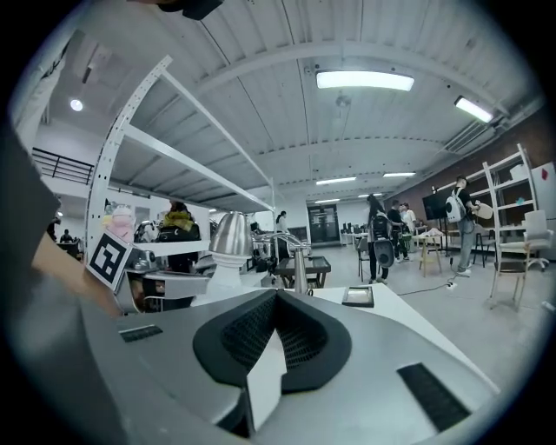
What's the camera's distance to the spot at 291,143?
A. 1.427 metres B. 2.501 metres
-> B
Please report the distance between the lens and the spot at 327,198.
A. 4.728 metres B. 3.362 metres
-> A
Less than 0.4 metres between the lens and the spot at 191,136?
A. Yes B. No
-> B
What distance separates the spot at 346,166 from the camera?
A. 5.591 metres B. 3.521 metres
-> B
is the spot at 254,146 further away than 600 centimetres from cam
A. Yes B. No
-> B
